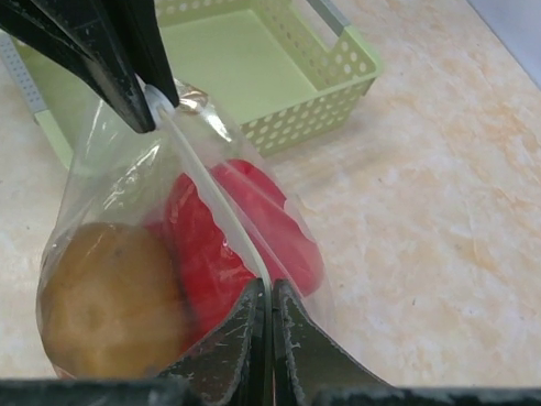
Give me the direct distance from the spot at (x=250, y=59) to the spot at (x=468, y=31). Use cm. around 33.3 cm
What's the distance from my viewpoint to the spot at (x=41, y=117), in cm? around 33.6 cm
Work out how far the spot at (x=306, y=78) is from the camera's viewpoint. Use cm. around 52.8 cm
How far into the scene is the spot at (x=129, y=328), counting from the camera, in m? around 0.197 m
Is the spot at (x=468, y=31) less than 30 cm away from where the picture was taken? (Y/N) N
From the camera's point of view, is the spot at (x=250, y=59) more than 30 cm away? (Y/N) Y
